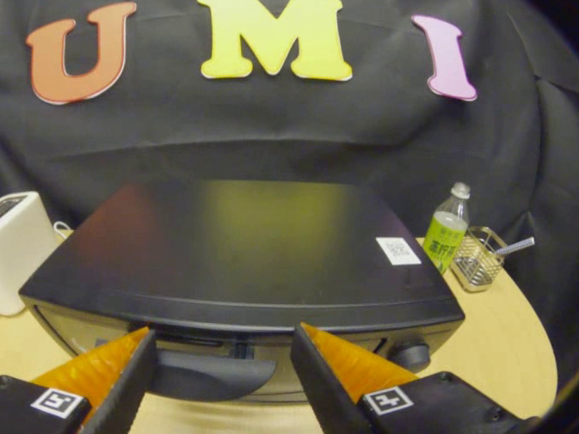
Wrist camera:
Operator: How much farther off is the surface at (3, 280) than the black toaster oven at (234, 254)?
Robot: About 3.8 centimeters further away.
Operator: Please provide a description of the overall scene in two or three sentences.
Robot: A black countertop appliance with a front handle and a knob stands on a light wooden table, with a bottle and a small wire basket to its right and part of a white object to its left. Behind it hangs a dark cloth bearing colourful letters. The two fingers of a gripper, with orange parts and black-and-white markers, extend into view from the bottom.
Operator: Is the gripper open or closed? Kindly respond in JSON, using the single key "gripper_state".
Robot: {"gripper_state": "open"}
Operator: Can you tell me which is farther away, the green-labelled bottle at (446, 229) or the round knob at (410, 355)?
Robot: Looks like the green-labelled bottle.
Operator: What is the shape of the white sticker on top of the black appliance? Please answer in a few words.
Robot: Roughly square.
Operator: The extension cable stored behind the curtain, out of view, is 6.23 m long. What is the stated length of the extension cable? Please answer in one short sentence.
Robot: The extension cable is 6.23 m long.
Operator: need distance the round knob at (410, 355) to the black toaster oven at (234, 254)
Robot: That's roughly 15.2 centimeters.
